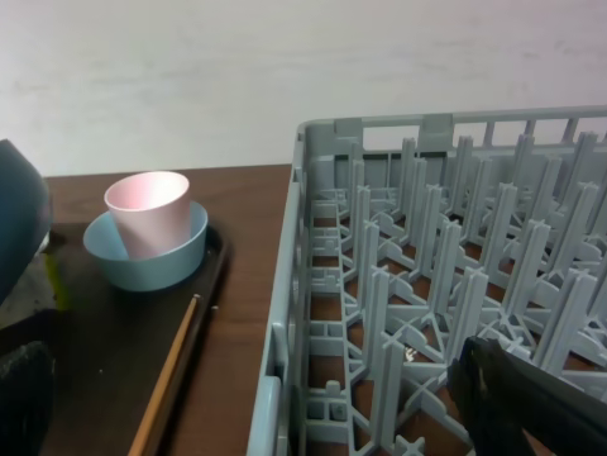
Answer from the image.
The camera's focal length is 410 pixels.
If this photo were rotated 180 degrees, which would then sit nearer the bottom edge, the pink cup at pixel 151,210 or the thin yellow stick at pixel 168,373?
The pink cup.

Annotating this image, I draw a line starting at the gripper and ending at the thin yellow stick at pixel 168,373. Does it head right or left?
Left.

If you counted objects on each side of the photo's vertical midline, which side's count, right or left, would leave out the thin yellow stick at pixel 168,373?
Right.

